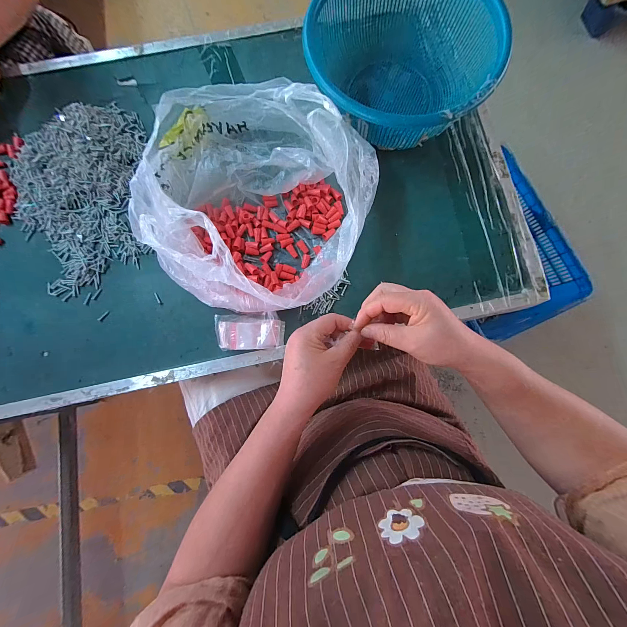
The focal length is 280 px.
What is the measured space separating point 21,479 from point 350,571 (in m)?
1.478

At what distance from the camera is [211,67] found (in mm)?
510

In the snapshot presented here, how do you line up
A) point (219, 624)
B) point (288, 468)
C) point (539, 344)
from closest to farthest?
point (219, 624) < point (288, 468) < point (539, 344)

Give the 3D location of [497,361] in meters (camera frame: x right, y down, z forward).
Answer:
(0.179, 0.047, 0.270)

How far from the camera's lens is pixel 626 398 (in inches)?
46.80

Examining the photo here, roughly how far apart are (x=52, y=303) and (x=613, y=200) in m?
2.165

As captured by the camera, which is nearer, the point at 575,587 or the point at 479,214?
the point at 575,587

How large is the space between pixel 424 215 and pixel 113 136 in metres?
0.543

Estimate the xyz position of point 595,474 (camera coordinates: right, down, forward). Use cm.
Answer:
(26.2, 15.0, 25.9)

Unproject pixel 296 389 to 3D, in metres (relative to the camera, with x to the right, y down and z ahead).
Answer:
(-0.017, 0.077, 0.282)

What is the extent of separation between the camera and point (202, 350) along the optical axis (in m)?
0.440

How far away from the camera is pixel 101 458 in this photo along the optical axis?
1.141m

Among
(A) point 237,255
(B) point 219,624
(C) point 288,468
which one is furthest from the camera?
(A) point 237,255

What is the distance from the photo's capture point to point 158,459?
117.3 centimetres

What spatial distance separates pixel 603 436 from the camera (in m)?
0.264

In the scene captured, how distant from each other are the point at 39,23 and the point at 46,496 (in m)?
1.483

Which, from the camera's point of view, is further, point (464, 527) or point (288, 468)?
point (288, 468)

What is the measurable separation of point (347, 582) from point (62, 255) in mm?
572

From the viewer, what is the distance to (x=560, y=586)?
0.155 m

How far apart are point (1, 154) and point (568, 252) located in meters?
1.430

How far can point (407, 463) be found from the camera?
293 mm

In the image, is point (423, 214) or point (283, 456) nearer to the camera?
point (283, 456)

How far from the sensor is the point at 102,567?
1.012 m
